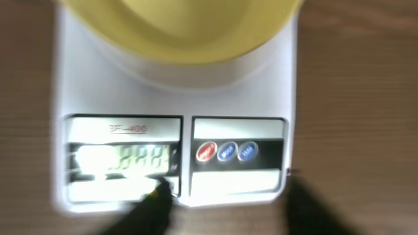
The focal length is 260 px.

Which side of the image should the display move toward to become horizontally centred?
right

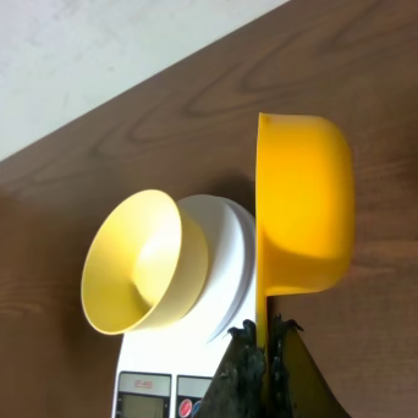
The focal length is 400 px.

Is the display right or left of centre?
left

